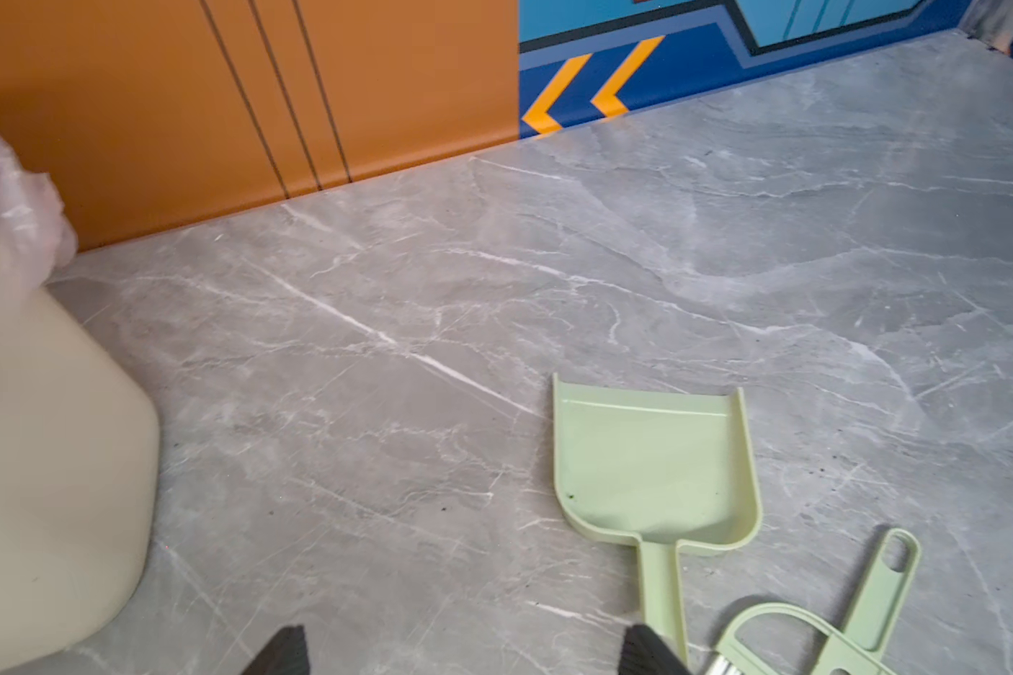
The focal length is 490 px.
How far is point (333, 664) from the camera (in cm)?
28.3
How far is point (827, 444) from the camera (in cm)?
32.2
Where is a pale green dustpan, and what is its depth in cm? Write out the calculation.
Pixel: (656, 486)
Opposite edges: (567, 519), (760, 517)
Apparent size = √((760 − 567)² + (519 − 517)²) = 193 px
Real size ≈ 11.7 cm
Distance from the camera = focal length × real size / apparent size = 490 × 11.7 / 193 = 29.7 cm
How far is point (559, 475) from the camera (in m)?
0.32
